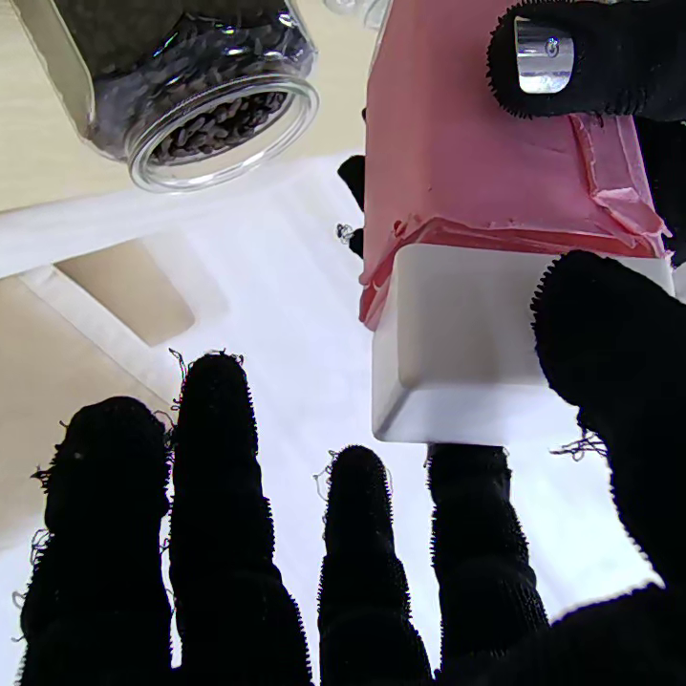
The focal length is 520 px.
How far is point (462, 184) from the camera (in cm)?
11.9
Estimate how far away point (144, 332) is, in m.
0.534
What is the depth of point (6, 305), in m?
0.472
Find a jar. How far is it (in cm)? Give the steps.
Location: (177, 73)
Opposite edges: (59, 95), (317, 95)
Size in the image = 317 - 59 = 258 px
Real size: about 11.2 cm
Distance = focal length * real size / size in the image = 520 * 11.2 / 258 = 22.6 cm
